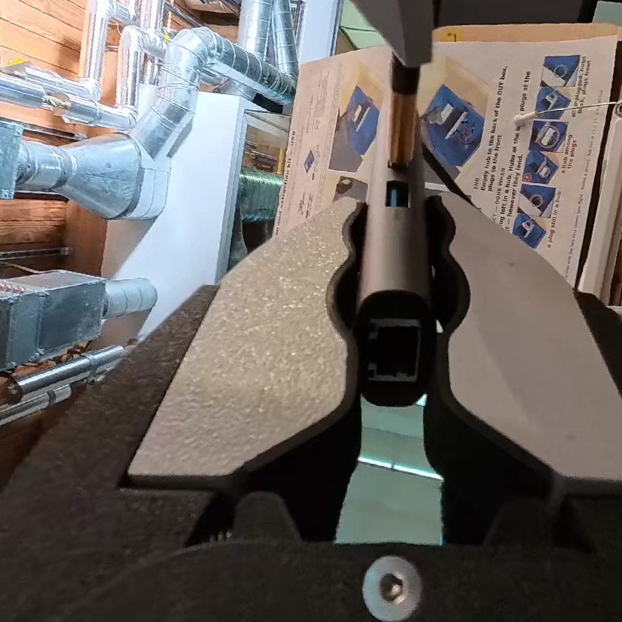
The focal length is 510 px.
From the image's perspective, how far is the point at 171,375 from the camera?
3.28 inches

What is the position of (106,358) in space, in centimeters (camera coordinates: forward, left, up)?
(290.7, 101.2, -20.6)

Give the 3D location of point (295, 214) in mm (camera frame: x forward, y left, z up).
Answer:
(658, 16, 128)

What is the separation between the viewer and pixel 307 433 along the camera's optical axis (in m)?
0.072

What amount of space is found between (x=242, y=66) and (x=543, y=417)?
335.4cm

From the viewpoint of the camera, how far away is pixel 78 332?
271.0 cm

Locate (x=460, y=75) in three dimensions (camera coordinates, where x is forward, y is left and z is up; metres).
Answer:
(0.441, -0.143, 0.226)

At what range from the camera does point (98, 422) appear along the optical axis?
7.8 centimetres

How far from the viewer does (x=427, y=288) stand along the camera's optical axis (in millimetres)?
89

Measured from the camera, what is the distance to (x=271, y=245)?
0.107m

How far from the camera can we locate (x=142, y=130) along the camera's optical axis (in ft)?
9.312

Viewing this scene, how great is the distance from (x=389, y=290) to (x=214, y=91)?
150.26 inches

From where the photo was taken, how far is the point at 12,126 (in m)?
2.167

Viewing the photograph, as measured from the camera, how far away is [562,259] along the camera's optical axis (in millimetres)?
399

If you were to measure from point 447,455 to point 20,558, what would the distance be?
0.051 m
